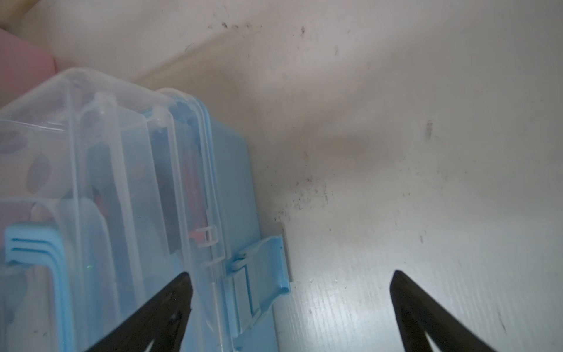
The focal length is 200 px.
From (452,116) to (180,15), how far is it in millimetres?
300

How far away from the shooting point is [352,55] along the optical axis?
0.578 ft

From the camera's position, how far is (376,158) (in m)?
0.17

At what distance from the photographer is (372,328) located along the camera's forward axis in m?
0.16

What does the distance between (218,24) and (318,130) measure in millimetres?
162

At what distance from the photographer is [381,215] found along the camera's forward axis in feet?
0.53

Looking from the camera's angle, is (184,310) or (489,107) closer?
(184,310)

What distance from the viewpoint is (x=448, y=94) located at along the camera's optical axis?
0.504 feet

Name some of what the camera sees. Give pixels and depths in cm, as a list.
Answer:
- blue side latch (265, 265): 16.6 cm

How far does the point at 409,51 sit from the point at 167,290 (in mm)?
223

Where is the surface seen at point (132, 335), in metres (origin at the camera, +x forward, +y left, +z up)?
(0.062, 0.047, -0.048)

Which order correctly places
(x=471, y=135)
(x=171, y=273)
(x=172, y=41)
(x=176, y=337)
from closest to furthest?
1. (x=176, y=337)
2. (x=171, y=273)
3. (x=471, y=135)
4. (x=172, y=41)

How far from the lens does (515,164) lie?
0.14 meters

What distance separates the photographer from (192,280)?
0.12m

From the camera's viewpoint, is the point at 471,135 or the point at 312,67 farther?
the point at 312,67

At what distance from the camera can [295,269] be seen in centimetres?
18.0

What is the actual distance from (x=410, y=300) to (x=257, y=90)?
0.19 m

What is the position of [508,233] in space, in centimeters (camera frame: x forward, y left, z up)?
(13.8, -15.9, -3.9)
